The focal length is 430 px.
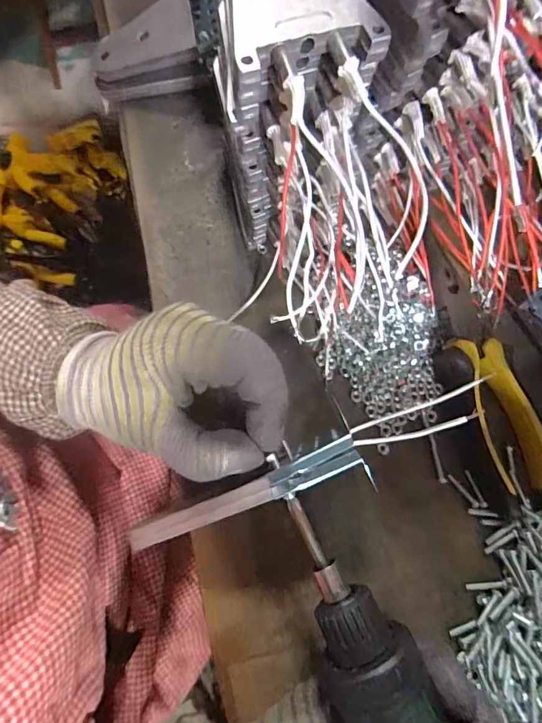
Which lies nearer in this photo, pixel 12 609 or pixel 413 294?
pixel 12 609

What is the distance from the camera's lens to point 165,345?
0.190 meters

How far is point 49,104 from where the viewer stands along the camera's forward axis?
51.36 inches

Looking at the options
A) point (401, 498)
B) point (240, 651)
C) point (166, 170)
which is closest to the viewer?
point (240, 651)

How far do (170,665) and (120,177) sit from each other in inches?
42.21

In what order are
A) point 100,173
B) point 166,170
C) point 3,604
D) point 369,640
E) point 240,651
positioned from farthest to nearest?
1. point 100,173
2. point 166,170
3. point 240,651
4. point 3,604
5. point 369,640

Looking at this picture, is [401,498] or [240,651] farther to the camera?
[401,498]

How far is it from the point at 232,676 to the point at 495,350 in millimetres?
240

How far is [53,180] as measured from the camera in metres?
1.107

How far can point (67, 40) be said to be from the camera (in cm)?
131.6

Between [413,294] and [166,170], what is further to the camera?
[166,170]

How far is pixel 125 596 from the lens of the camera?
33.3cm

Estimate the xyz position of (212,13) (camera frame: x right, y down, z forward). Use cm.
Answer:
(-4.5, -25.6, 29.2)

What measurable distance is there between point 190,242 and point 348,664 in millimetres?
258

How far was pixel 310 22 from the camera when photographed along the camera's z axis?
173 mm

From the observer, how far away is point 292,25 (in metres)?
0.173

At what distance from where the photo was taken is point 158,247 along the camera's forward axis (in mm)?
299

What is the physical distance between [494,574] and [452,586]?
2.5 centimetres

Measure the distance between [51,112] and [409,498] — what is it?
61.70 inches

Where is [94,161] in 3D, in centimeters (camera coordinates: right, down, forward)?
(-46.5, -52.8, 104.5)

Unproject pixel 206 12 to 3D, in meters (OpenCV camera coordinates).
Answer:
(-0.050, -0.263, 0.298)

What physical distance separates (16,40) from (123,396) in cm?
195.8

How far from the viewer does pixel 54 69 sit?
1.342m
